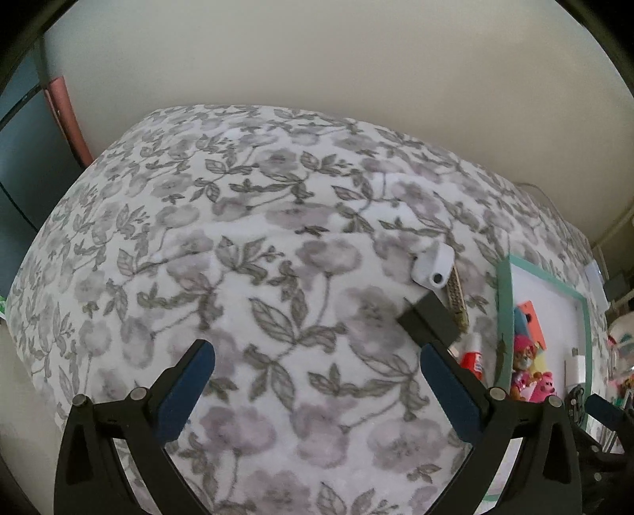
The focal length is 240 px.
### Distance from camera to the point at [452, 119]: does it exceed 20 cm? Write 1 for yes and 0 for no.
1

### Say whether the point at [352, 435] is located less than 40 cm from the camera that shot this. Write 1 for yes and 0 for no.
1

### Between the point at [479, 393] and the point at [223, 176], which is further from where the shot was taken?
the point at [223, 176]

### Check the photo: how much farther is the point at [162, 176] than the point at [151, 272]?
8.3 cm

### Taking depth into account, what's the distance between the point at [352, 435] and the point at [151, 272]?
27.3 cm

